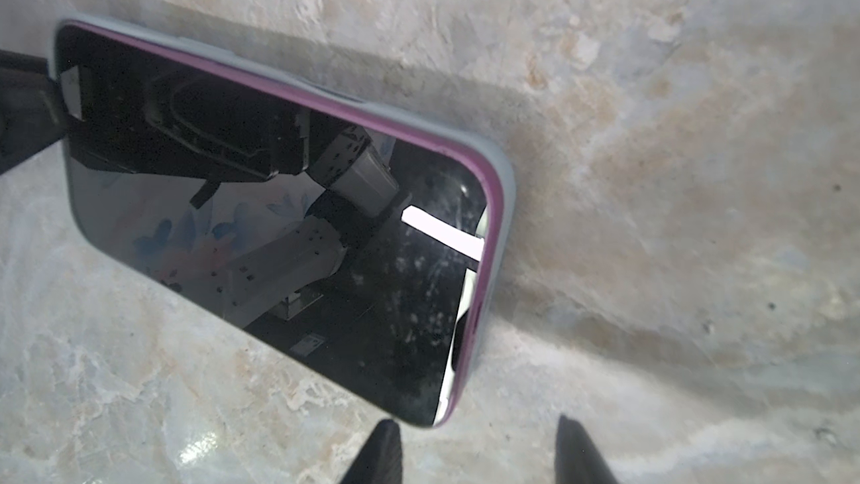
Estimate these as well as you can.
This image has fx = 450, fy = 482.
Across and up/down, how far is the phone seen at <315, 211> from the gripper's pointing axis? 1.5 inches to the left, 1.3 inches up.
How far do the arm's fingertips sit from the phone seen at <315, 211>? Approximately 2.5 inches.
